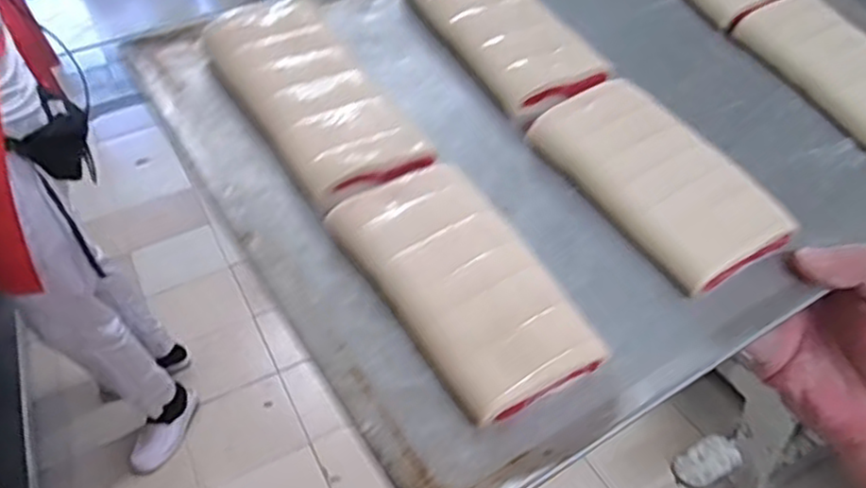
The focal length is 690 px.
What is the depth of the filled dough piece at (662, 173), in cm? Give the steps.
Edges: (570, 97), (747, 266)
Physical span ≈ 13.0 cm
Span in the image = sqrt((747 - 570)^2 + (266 - 97)^2) = 245 px
Depth = focal length * physical span / span in the image = 690 * 13.0 / 245 = 36.6 cm
